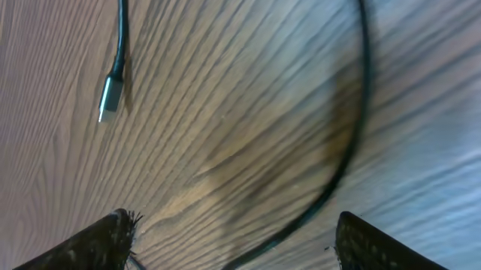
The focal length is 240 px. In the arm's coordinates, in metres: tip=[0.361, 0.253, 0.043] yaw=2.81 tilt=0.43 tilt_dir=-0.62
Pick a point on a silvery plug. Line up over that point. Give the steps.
Silvery plug: pixel (110, 94)
Where the gripper would land: (274, 170)
Offset right in the image ≈ -0.115 m
Offset up in the image ≈ 0.036 m
Image right, in the arm's axes = (cos(yaw), sin(yaw)) = (cos(2.81), sin(2.81)) = (-0.946, 0.326)
Image up, in the arm's axes = (-sin(yaw), cos(yaw)) = (-0.326, -0.946)
Move = offset right × image right + offset up × image up = -0.115 × (-0.946, 0.326) + 0.036 × (-0.326, -0.946) = (0.097, -0.072) m
Goal = tip + move = (0.361, 0.253) + (0.097, -0.072) = (0.458, 0.181) m
Distance to move = √(0.097² + (-0.072)²) = 0.121 m
Lined up to begin with (within 0.02 m)? 0.121 ≥ 0.02, so no
